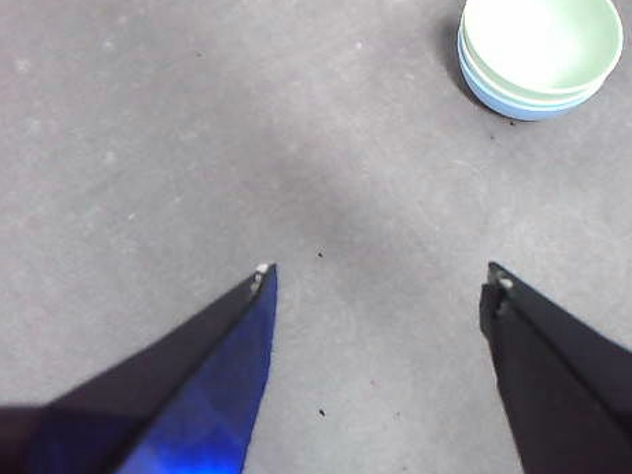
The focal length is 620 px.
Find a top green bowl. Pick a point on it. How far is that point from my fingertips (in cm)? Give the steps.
Where the fingertips would meet: at (379, 285), depth ≈ 13.3 cm
Top green bowl: at (542, 28), depth ≈ 61.7 cm
Forward = object depth - fingertip depth = 61.7 - 13.3 = 48.4 cm
Right of the fingertips ≈ 16.0 cm
Down from the fingertips ≈ -15.8 cm
Total distance = sqrt(forward^2 + right^2 + down^2) = sqrt(48.4^2 + 16.0^2 + (-15.8)^2) = 53.4 cm
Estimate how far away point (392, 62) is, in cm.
61.6
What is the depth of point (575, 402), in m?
0.086
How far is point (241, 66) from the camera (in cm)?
61.0
